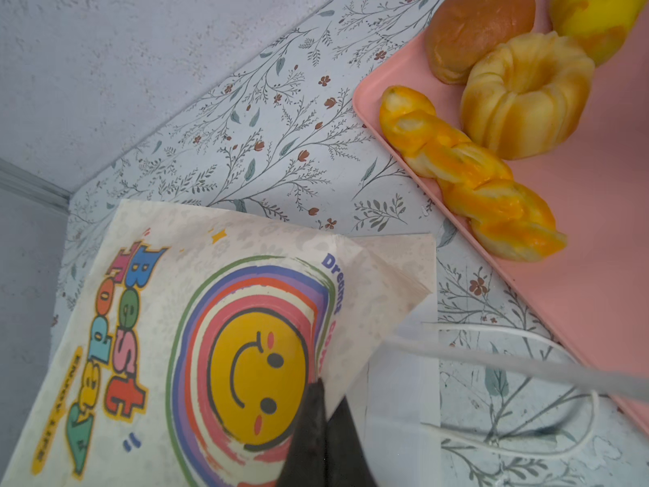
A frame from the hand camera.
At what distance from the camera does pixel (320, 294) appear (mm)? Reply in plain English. From where the picture was taken, pixel (320, 294) is about 123 mm away.
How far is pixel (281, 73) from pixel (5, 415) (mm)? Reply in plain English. The actual distance between pixel (281, 73) and pixel (5, 415) is close to 584 mm.
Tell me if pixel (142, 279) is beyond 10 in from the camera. no
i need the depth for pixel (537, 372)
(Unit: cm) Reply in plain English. The distance between the lens and pixel (537, 372) is 18.0 cm.
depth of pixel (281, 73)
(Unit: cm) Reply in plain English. The depth of pixel (281, 73) is 39.7 cm.
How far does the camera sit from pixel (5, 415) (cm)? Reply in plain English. Pixel (5, 415) is at a depth of 36.9 cm.
